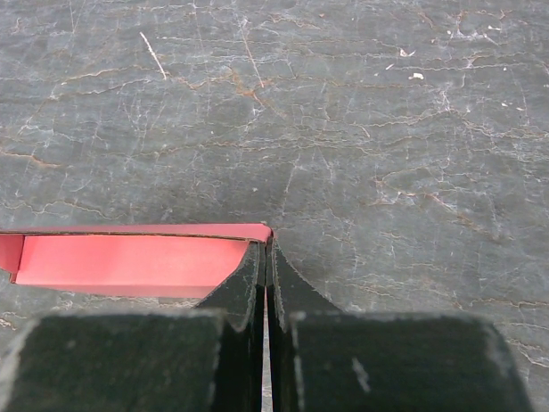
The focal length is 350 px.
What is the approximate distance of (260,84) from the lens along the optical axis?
28.8cm

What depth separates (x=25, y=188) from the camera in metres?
0.28

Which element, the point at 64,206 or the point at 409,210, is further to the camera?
the point at 64,206

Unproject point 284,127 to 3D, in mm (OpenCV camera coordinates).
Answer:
(8, -61, 270)

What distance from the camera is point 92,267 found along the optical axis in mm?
163

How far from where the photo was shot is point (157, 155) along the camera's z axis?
0.28 metres

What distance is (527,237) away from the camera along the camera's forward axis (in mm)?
217

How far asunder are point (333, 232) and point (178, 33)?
23.8cm

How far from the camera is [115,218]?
26.0 cm

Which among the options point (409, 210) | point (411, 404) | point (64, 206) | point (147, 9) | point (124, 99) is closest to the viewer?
point (411, 404)

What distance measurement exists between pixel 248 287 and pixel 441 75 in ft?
0.83

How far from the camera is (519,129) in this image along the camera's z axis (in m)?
0.24

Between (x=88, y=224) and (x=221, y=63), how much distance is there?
0.565 feet

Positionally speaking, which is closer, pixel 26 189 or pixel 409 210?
pixel 409 210

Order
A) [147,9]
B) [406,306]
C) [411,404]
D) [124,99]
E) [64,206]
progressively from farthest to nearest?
1. [147,9]
2. [124,99]
3. [64,206]
4. [406,306]
5. [411,404]

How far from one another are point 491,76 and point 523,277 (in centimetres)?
15.2

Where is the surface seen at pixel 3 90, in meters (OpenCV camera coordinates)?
(-0.260, -0.110, 0.326)

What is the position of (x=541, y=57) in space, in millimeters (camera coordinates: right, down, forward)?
(202, -112, 263)

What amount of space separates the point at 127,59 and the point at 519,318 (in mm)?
363

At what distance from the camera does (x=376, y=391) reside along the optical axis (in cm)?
3.0

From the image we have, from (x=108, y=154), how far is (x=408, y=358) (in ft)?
0.97

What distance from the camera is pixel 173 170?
268 mm

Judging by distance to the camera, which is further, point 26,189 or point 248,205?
point 26,189
